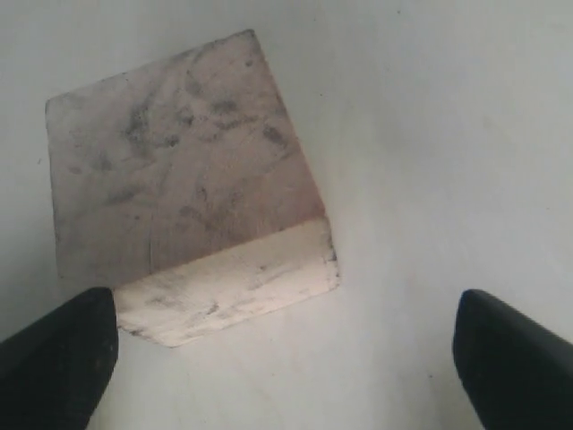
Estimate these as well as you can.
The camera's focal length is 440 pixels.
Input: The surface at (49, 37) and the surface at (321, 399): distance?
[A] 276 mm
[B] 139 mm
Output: [A] 276 mm
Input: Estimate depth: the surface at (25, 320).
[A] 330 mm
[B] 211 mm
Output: [B] 211 mm
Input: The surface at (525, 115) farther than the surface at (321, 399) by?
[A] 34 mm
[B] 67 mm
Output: [A] 34 mm
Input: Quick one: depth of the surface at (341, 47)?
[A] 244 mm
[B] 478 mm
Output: [A] 244 mm
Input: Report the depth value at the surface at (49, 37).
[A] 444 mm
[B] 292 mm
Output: [B] 292 mm
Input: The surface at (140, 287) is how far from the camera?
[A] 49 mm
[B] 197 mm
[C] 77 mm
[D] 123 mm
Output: [D] 123 mm
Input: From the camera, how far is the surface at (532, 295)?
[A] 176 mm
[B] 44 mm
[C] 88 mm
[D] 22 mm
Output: [A] 176 mm
